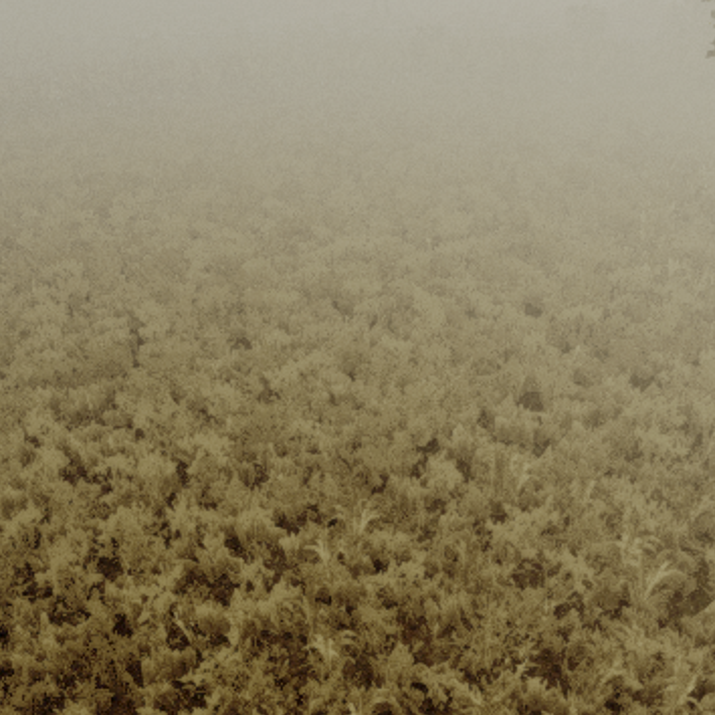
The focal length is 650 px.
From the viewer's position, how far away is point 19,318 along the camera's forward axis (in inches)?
418

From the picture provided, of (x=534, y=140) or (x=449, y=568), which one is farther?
(x=534, y=140)

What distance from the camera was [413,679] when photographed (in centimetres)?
504

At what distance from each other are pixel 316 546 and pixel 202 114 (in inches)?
872

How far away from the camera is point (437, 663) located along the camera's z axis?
5.36 metres

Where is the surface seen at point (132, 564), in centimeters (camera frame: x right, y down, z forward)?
(-220, 203, 600)

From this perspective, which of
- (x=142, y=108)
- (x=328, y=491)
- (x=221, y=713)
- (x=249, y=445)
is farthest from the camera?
(x=142, y=108)

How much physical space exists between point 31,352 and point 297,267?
515cm

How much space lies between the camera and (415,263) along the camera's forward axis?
1147 cm

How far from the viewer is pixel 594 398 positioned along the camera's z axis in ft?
27.9

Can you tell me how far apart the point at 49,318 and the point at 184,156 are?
1012 centimetres

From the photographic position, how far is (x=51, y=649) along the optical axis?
16.6 ft

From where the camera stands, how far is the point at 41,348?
382 inches

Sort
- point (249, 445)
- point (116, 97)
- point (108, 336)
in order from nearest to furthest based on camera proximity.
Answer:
point (249, 445) → point (108, 336) → point (116, 97)

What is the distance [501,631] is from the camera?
5158 mm

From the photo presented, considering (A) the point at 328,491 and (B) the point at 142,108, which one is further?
(B) the point at 142,108

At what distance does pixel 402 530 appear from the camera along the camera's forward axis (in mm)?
6657

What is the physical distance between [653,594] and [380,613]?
2.48m

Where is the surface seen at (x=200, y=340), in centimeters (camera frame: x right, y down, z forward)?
(-248, -24, 1008)

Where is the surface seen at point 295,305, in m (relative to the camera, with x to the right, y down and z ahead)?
(-1.04, -0.80, 10.71)

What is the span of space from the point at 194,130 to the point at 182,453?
59.3 feet

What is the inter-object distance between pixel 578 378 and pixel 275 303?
472 cm

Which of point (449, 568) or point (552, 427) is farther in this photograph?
point (552, 427)
